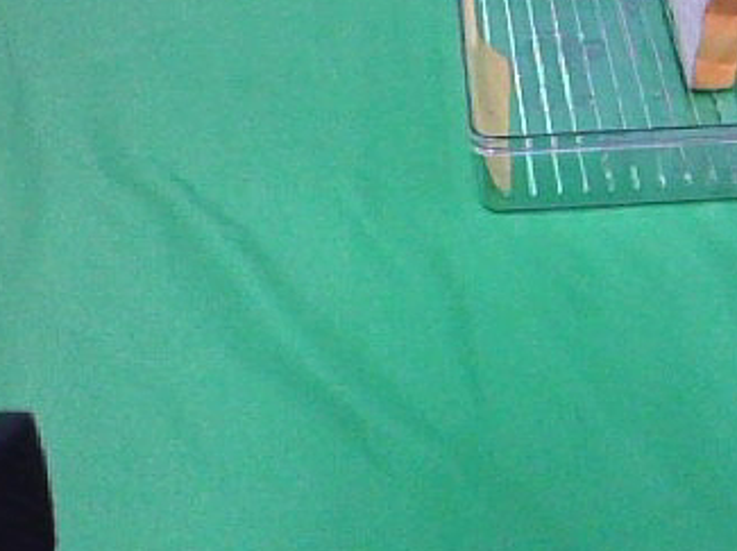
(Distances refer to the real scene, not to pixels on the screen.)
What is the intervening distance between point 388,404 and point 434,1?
0.22 m

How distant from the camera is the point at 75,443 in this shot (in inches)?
16.09

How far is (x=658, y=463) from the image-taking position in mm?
388

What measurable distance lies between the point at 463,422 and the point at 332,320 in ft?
0.22

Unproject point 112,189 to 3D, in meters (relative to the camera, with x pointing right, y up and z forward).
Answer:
(-0.106, 0.036, 0.476)

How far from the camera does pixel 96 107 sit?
504 mm

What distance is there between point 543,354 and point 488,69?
148 mm

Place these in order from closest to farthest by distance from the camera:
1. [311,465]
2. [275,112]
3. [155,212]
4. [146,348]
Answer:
[311,465]
[146,348]
[155,212]
[275,112]

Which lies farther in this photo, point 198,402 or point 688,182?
point 688,182

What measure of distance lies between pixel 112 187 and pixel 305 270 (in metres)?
0.09

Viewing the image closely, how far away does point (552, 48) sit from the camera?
0.51 m

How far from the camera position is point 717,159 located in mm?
458

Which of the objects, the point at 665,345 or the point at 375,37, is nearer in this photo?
the point at 665,345

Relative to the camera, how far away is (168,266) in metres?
0.45

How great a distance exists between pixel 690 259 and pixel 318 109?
0.574ft

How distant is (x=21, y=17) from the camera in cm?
54.1

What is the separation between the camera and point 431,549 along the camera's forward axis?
377 mm

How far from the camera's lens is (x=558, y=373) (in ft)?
1.35

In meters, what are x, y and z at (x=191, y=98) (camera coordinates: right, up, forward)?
(-0.078, 0.079, 0.504)

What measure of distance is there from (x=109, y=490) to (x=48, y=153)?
16.2cm

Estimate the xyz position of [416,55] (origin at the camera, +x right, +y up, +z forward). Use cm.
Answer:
(2.2, 10.2, 51.4)

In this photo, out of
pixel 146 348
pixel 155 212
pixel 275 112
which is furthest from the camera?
pixel 275 112

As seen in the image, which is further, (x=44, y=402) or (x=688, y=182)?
(x=688, y=182)
